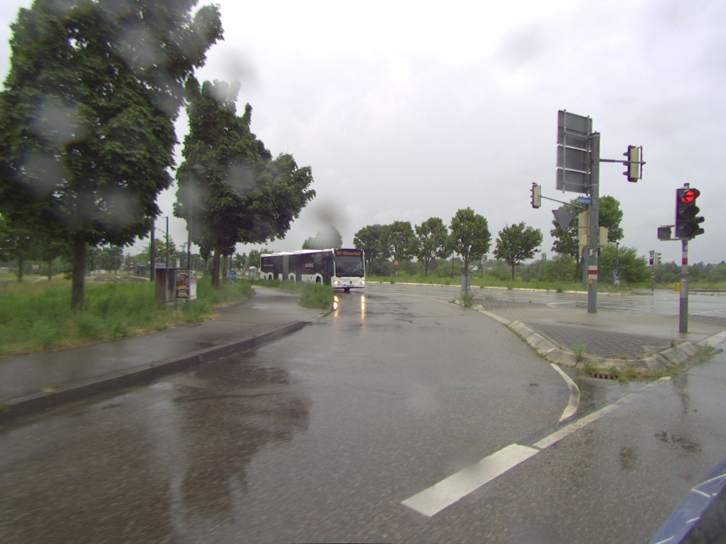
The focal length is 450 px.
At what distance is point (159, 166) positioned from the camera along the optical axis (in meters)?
10.8

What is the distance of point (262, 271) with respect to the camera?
4537 cm

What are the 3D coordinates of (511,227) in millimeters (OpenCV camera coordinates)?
(18062, -5250, 55730)

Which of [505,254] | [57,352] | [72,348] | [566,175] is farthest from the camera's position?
[505,254]

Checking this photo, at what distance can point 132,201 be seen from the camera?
33.2ft

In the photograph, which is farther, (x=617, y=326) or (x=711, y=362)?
(x=617, y=326)

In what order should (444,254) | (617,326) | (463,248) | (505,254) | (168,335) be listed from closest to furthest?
(168,335)
(617,326)
(505,254)
(463,248)
(444,254)

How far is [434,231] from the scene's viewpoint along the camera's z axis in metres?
69.1

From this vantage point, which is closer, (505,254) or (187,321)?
(187,321)

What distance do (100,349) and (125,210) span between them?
407 centimetres

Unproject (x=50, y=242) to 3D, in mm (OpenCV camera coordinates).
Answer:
(-7407, -667, 10347)

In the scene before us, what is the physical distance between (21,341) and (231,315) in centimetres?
571

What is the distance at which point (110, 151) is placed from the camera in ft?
29.9

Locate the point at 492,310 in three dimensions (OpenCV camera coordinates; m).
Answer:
(4.48, 1.30, 15.90)

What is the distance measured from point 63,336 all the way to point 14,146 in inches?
167

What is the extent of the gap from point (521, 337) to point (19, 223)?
1141 cm

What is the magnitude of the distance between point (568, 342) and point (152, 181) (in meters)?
9.38

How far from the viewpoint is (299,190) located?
69.3ft

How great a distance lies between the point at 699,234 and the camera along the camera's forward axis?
36.6ft

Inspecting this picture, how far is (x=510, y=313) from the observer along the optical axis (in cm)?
1514

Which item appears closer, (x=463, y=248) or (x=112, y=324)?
(x=112, y=324)

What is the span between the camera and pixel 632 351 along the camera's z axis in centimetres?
711

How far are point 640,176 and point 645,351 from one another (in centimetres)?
1303
